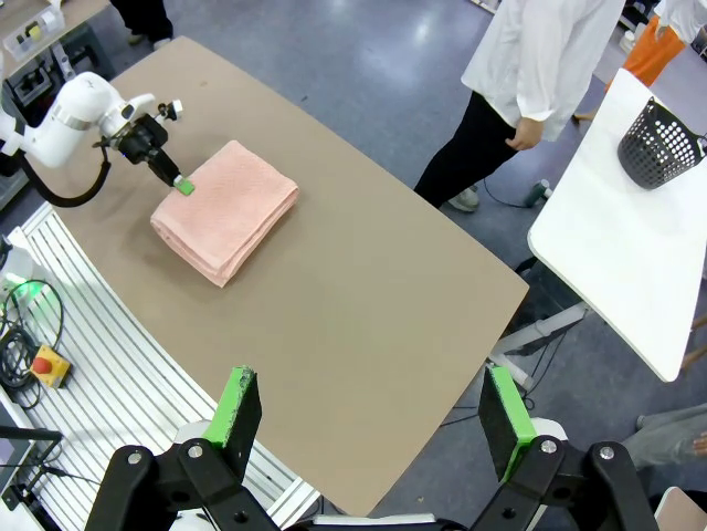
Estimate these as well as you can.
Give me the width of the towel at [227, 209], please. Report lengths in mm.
251 millimeters
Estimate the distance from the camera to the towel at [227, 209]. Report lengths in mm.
732 millimeters
